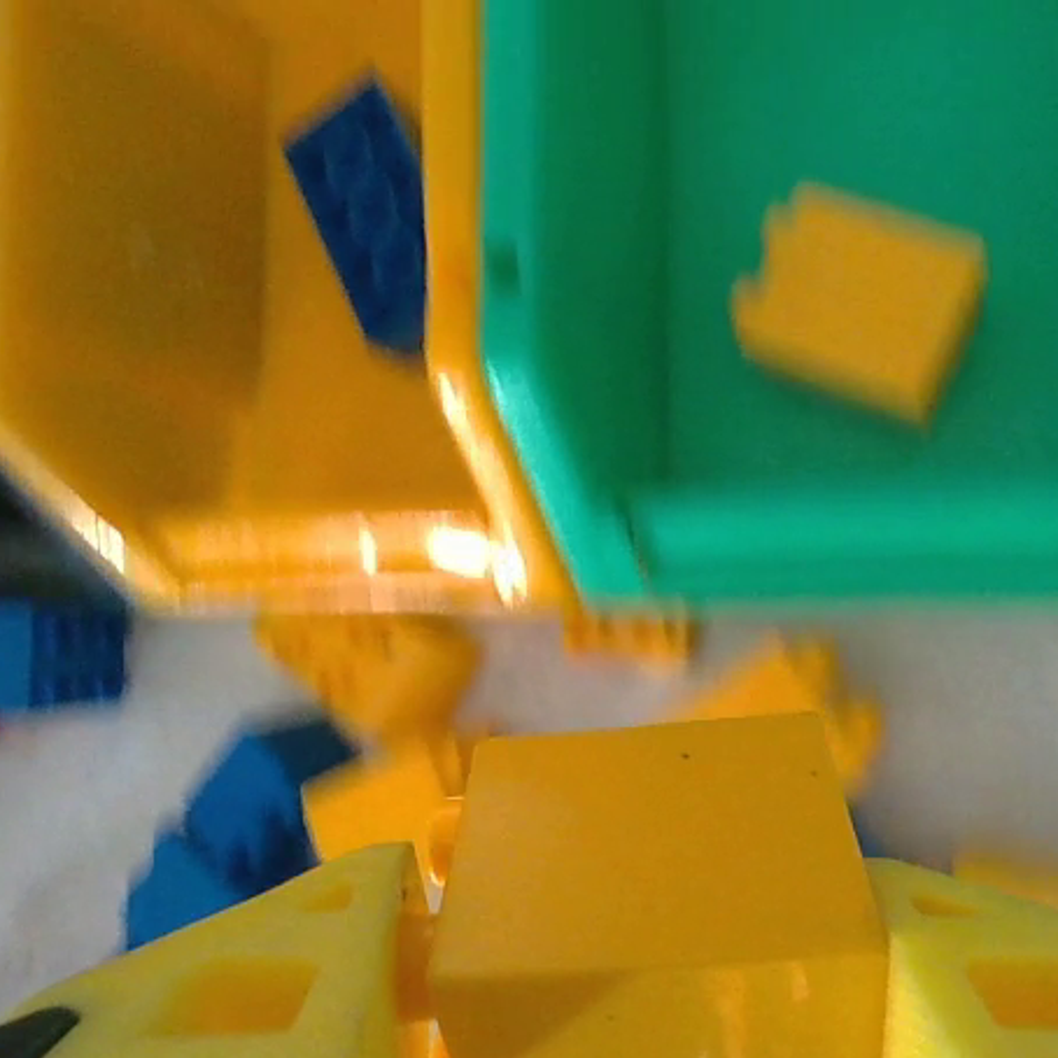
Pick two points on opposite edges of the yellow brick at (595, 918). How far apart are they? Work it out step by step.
Physical size ≈ 3.5 cm
Edge pixels: (438, 921), (876, 915)
Apparent size = √((876 − 438)² + (921 − 915)²) = 438 px
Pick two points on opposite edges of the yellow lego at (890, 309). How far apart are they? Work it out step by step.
Physical size ≈ 4.1 cm
Edge pixels: (766, 265), (965, 336)
Apparent size = √((965 − 766)² + (336 − 265)²) = 211 px
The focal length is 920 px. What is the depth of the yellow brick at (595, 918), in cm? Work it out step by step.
Distance from the camera = focal length × physical size ÷ apparent size = 920 × 3.5 ÷ 438 = 7.4 cm
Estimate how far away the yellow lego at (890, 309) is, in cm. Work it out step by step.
Distance from the camera = focal length × physical size ÷ apparent size = 920 × 4.1 ÷ 211 = 17.9 cm
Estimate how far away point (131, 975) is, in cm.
6.8
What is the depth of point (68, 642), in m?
0.261
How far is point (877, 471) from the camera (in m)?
0.205
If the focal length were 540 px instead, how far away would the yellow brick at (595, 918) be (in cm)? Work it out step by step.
Distance from the camera = focal length × physical size ÷ apparent size = 540 × 3.5 ÷ 438 = 4.3 cm
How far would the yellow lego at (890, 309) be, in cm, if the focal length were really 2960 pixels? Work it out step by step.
Distance from the camera = focal length × physical size ÷ apparent size = 2960 × 4.1 ÷ 211 = 57.5 cm
